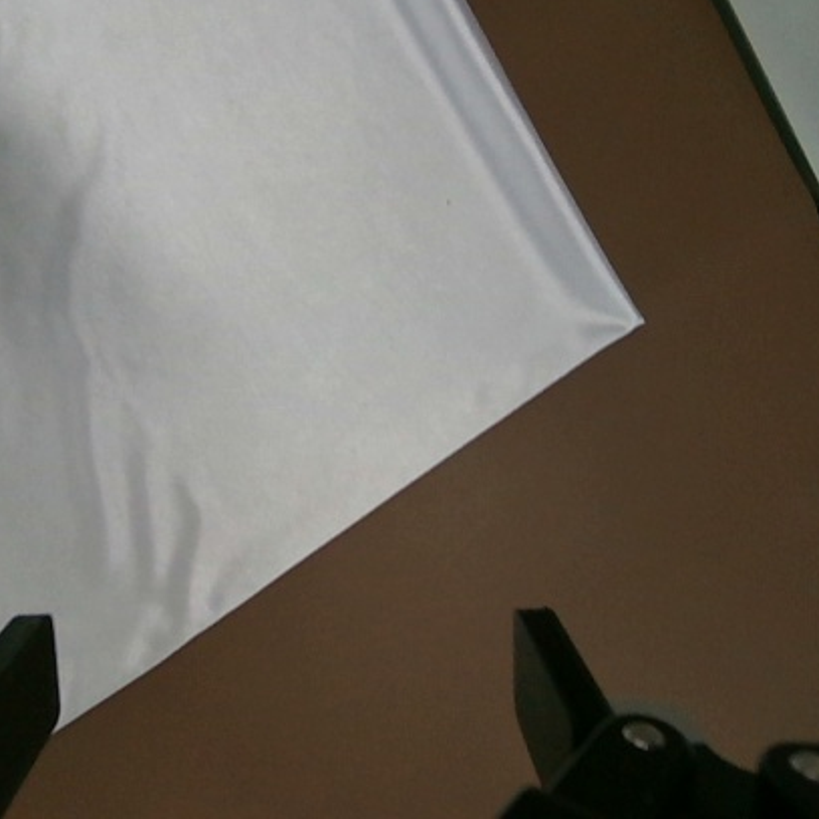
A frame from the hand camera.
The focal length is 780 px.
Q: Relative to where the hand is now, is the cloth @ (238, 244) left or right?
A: left
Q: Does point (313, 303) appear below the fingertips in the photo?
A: no
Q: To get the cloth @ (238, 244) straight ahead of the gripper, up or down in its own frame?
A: up
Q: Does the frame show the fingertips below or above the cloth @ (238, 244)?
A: below
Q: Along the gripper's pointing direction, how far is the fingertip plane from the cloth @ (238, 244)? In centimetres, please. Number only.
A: 35.8
